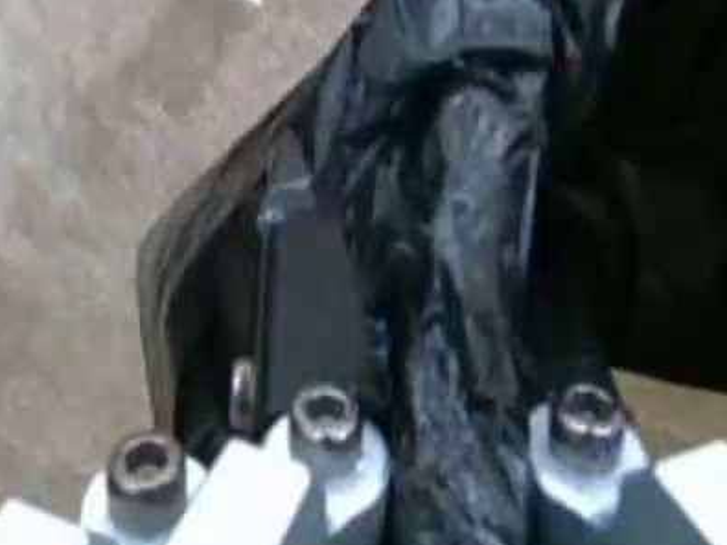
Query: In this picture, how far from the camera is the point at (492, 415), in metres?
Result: ~0.105 m
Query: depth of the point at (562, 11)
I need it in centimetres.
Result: ~12.7 cm
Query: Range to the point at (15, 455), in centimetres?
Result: ~41.4 cm
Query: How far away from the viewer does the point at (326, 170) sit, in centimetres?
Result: ~13.1 cm
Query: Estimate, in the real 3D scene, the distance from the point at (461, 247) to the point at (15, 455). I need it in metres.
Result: ~0.355 m
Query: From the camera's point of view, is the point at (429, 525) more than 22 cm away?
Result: No
